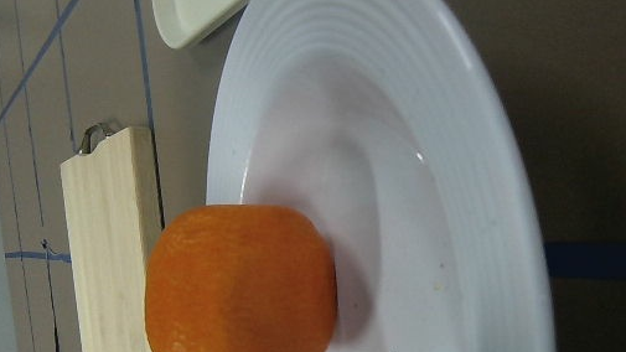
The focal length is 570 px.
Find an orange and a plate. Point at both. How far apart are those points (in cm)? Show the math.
Orange: pixel (241, 281), depth: about 18.5 cm
Plate: pixel (360, 119), depth: about 18.8 cm
Gap across the image: about 6.6 cm
Depth gap = 18.8 - 18.5 = 0.3 cm
Distance = sqrt(gap across the image^2 + depth gap^2) = sqrt(6.6^2 + 0.3^2) = 6.6 cm
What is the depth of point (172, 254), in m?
0.192
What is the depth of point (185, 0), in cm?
32.3
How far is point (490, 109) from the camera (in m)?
0.107
